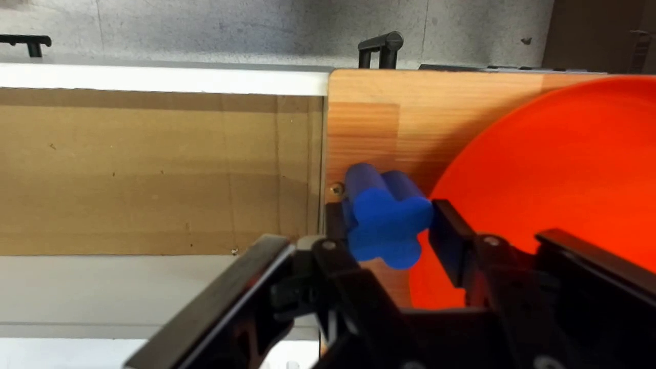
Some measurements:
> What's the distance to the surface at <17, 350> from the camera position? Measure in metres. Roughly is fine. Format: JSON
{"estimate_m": 0.25}
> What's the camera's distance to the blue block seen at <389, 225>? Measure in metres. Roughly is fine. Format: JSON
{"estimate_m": 0.17}
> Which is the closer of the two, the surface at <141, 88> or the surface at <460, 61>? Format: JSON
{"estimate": "surface at <141, 88>"}
